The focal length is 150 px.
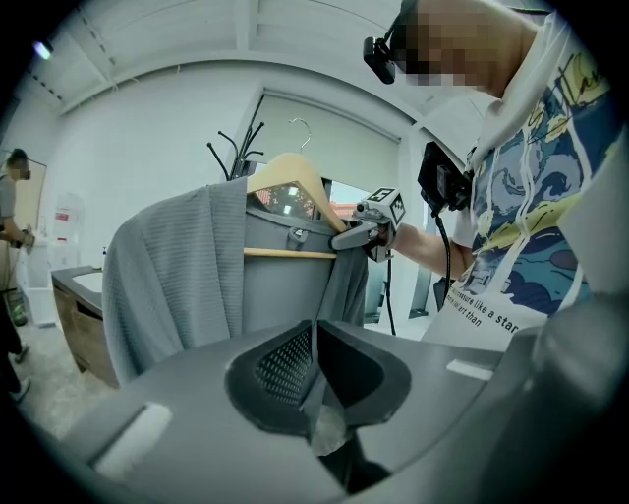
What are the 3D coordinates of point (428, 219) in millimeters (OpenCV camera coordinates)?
(1568, -438, 1748)

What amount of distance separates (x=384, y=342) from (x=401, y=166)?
1820 mm

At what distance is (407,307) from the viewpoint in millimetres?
1280

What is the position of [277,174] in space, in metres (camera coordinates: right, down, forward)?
(-0.050, -0.103, 0.185)

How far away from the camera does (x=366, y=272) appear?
0.329 meters

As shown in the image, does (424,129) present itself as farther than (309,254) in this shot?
Yes

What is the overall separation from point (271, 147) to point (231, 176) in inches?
23.57

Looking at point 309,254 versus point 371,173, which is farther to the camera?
point 371,173

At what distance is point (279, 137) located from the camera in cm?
102.8

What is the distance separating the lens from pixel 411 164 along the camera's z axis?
123.6cm

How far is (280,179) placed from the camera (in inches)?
7.41

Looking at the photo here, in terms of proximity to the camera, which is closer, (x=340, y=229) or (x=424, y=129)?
(x=340, y=229)

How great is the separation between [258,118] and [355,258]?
142.7 cm

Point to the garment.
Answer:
[168,285]

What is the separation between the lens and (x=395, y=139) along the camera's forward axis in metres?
1.320

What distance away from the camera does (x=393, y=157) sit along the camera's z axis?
134.2cm

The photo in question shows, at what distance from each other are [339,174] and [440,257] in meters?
1.096

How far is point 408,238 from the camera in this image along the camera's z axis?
325 mm
